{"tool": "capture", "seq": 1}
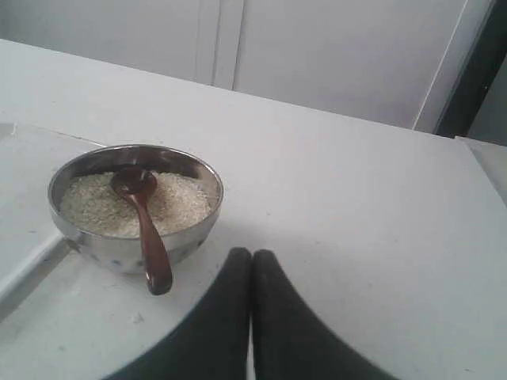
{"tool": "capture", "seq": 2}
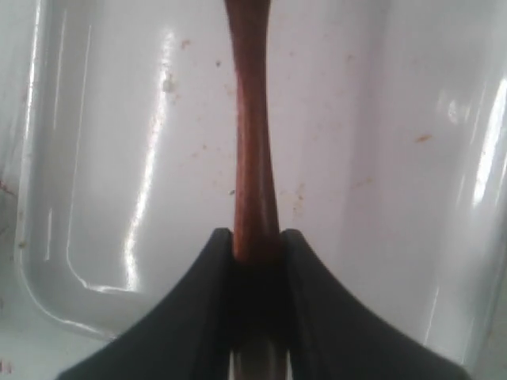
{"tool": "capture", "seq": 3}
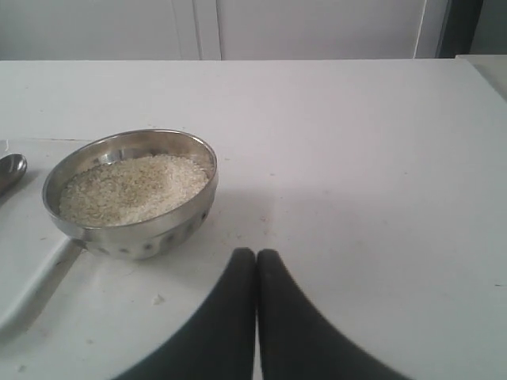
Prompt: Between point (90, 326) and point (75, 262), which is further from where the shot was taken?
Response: Point (75, 262).

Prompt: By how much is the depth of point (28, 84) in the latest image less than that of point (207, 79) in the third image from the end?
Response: 46.4 centimeters.

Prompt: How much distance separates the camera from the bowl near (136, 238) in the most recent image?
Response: About 30.2 centimeters.

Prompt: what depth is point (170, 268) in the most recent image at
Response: About 34.0 centimeters.

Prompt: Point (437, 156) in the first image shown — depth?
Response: About 64.7 centimeters.

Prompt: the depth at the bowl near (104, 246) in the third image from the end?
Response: About 29.7 centimeters.

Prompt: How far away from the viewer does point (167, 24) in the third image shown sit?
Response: About 107.6 centimeters.

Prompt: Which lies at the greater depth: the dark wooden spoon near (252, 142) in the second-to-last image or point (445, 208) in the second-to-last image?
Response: Point (445, 208) in the second-to-last image.

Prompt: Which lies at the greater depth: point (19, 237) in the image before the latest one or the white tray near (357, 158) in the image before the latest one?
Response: Point (19, 237) in the image before the latest one.

